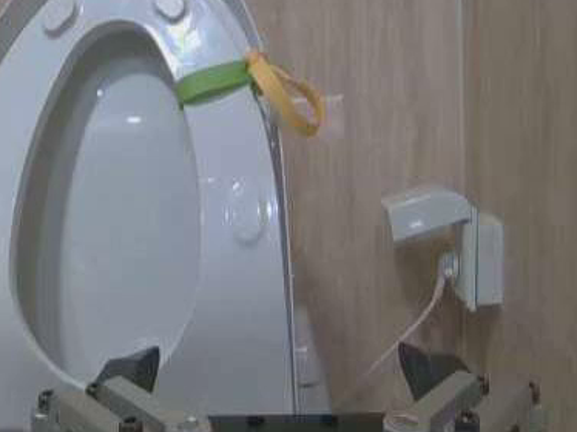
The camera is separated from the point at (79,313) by 55.7 cm.
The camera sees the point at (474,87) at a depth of 79.7 cm.
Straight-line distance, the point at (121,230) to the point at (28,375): 15.1 cm.
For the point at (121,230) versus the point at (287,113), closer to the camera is the point at (287,113).
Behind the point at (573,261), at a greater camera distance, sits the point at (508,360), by 15.9 cm.
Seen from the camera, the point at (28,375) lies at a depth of 49.9 cm.
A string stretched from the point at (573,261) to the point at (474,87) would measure 32.6 cm.
